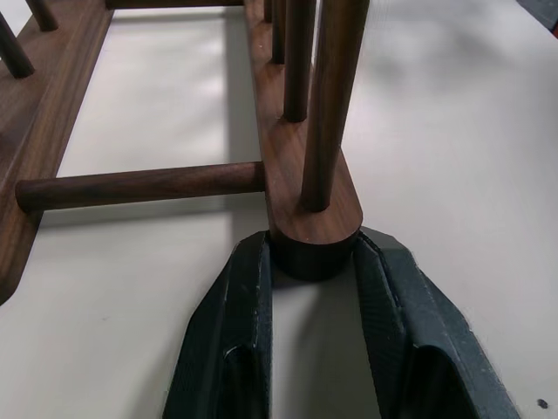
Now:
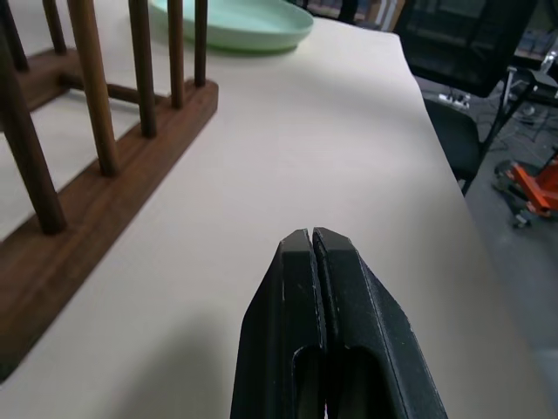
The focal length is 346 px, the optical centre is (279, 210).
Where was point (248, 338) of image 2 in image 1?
on the gripper
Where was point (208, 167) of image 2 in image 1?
hidden
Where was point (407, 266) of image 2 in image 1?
[526, 93]
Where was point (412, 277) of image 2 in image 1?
[536, 102]
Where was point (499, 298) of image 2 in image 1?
out of view
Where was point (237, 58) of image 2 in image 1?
out of view
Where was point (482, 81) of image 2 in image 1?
out of view
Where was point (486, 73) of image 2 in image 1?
out of view
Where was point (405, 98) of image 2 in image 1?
out of view
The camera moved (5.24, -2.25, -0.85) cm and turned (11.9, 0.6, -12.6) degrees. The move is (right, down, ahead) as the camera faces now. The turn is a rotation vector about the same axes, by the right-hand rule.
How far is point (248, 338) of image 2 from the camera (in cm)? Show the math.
In image 1: it moves with the camera, so can't triangulate
Depth ~ 6.5 cm
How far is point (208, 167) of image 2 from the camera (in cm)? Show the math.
In image 1: hidden, so can't triangulate
Depth ~ 20.4 cm
